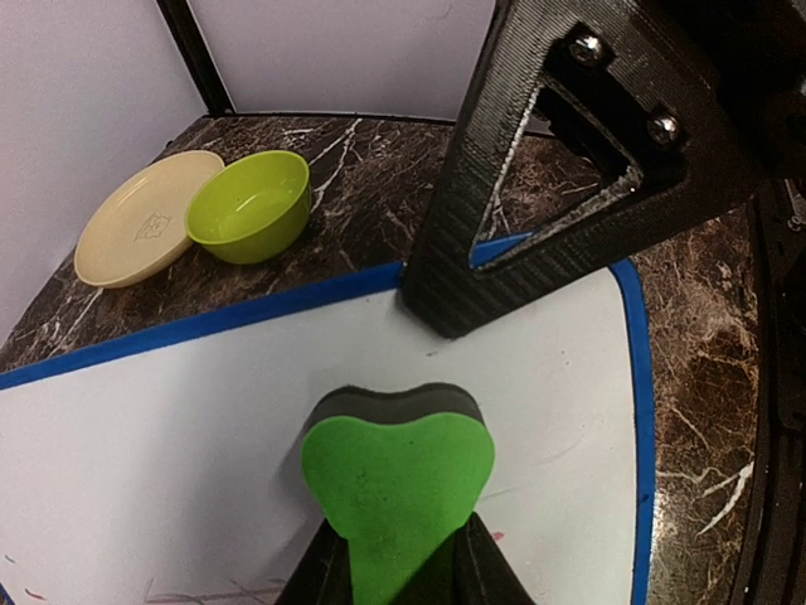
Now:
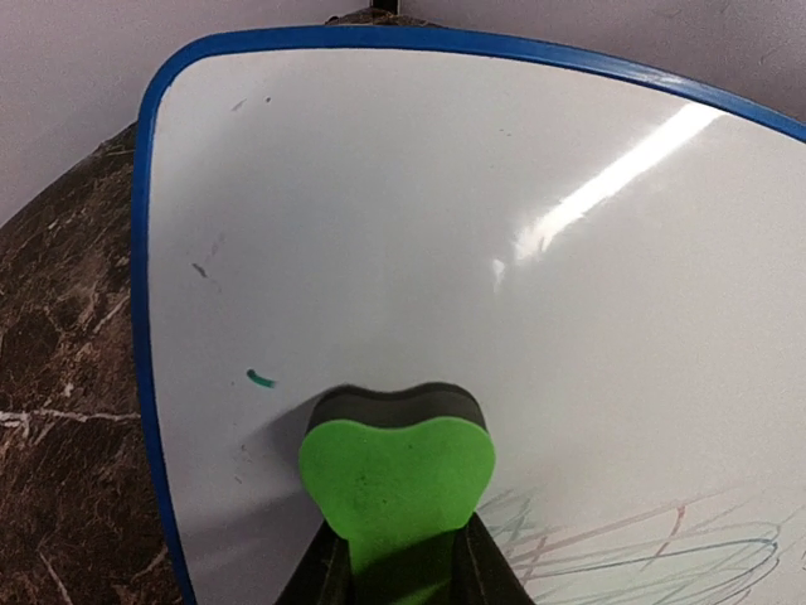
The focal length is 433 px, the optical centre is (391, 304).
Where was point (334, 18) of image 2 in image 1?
[169, 143]
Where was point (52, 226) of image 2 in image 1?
out of view
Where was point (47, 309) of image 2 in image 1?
out of view
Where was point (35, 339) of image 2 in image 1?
out of view
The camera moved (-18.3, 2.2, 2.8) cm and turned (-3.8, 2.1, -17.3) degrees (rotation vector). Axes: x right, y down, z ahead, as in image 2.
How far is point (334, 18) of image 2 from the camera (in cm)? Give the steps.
In image 1: (169, 143)
Lens distortion: too large to triangulate
Estimated depth ≈ 51.9 cm
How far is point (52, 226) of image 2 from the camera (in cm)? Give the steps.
In image 1: out of view, so can't triangulate
Estimated depth ≈ 28.3 cm
